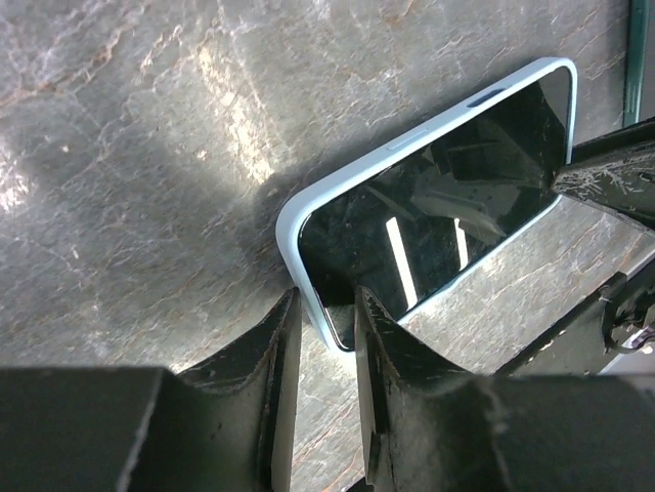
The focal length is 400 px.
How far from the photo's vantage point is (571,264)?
0.271 meters

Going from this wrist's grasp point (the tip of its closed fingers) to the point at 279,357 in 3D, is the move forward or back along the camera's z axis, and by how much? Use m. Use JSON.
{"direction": "back", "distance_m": 0.055}

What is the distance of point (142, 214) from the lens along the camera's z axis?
0.116 meters

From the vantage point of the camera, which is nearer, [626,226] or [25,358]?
[25,358]

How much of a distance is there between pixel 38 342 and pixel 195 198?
0.062 meters

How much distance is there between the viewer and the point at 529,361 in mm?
298

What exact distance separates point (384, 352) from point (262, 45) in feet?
0.295

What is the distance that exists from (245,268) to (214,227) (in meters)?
0.020

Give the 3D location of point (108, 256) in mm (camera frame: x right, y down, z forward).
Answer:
(-65, 3, 116)

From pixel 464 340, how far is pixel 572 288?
4.35 inches

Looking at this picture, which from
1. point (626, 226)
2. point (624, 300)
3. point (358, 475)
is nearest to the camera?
point (358, 475)

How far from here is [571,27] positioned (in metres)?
0.176

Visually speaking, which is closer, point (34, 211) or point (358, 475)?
point (34, 211)

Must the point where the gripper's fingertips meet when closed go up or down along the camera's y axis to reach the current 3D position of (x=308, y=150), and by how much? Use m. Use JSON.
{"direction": "up", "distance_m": 0.051}

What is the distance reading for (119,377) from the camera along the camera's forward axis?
0.035m

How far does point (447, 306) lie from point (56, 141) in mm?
184

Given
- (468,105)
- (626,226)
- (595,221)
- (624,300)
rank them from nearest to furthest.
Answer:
(468,105), (595,221), (626,226), (624,300)

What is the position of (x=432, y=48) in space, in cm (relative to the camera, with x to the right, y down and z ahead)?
(3.6, -7.1, 14.3)

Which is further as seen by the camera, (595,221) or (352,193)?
(595,221)

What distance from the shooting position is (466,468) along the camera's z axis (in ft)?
0.120

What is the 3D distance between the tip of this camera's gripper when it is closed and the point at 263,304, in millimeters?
25

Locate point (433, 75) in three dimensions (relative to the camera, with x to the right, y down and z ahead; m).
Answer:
(0.037, -0.064, 0.148)

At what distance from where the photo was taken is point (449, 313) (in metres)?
0.218

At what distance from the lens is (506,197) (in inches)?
7.11

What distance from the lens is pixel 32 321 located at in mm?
112

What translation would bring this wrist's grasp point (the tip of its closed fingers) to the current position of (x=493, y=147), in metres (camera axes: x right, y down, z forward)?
(0.067, -0.060, 0.015)

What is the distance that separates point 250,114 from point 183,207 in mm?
34
